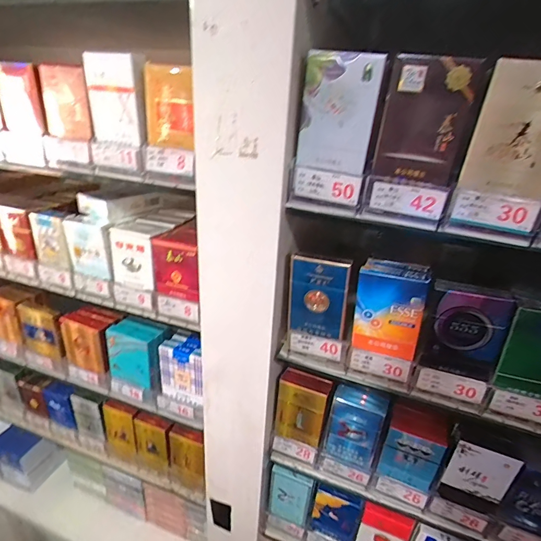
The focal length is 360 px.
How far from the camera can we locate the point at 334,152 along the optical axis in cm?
28.5

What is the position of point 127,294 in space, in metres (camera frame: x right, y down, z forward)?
(-0.170, 0.029, 0.430)

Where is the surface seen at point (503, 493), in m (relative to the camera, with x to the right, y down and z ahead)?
(0.233, 0.223, 0.362)

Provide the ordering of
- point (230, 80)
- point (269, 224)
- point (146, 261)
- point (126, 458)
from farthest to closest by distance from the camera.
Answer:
point (126, 458) > point (146, 261) > point (269, 224) > point (230, 80)

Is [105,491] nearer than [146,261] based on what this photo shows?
No

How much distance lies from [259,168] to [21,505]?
0.999 m

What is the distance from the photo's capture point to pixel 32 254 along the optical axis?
18.30 inches

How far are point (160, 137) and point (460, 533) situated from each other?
1.681ft

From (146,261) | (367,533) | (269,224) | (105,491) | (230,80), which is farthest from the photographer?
(105,491)

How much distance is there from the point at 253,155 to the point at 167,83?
10.7 centimetres

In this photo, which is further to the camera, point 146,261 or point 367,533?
point 367,533

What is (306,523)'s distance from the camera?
502mm

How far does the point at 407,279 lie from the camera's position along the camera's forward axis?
11.93 inches

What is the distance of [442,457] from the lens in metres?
0.370

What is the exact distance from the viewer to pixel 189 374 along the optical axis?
46.4 centimetres

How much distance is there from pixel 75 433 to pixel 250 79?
630mm

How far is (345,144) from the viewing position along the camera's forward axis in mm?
280

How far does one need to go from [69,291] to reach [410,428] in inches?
17.10

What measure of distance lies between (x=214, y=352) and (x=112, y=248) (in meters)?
0.168

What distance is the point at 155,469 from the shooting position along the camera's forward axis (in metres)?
0.575

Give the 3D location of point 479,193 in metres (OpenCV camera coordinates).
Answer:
(0.149, -0.055, 0.259)

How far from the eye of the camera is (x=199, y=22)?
0.269 m

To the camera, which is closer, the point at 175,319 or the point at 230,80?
the point at 230,80
